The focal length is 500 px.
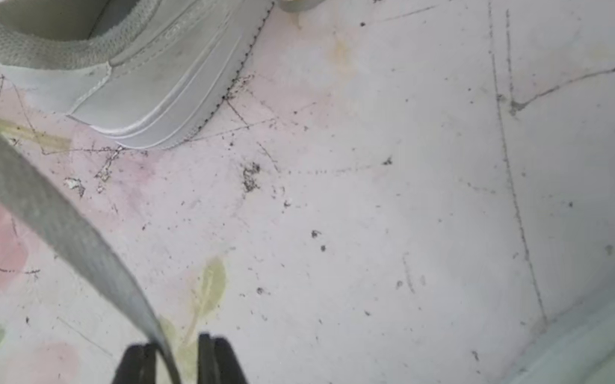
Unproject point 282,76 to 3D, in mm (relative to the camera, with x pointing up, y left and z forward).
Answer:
(54, 13, 253)

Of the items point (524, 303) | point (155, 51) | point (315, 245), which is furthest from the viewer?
point (315, 245)

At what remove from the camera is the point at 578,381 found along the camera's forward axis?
0.518 feet

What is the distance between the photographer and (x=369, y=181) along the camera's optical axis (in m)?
0.236

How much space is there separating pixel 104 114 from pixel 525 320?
0.176 metres

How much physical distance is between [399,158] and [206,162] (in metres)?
0.092

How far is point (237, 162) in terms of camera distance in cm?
25.3

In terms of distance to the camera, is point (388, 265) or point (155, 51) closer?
point (155, 51)

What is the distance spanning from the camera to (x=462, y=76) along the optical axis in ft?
0.761

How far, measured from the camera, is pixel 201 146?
259 mm

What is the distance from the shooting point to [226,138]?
0.841ft

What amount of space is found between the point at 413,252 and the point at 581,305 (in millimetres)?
53

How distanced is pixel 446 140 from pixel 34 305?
0.229m

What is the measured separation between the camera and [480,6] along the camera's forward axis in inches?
9.18

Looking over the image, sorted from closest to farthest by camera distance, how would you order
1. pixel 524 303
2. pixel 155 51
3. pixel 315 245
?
pixel 155 51 < pixel 524 303 < pixel 315 245

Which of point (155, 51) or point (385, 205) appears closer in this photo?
point (155, 51)

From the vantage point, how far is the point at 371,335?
0.750 ft

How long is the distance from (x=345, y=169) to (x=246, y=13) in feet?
0.266

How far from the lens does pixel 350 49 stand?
9.65 inches

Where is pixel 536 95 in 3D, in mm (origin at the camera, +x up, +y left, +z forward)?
(38, -86, 224)

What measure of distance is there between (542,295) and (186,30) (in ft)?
0.519

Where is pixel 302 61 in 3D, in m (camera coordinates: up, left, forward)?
(0.061, 0.003, 0.251)
